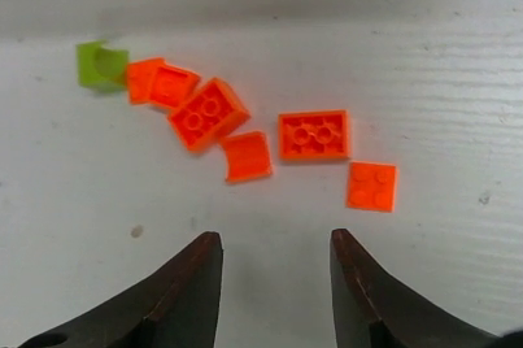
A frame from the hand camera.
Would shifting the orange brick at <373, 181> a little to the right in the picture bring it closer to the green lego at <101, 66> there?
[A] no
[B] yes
A
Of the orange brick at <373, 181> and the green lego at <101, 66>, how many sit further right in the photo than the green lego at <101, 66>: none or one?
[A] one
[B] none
A
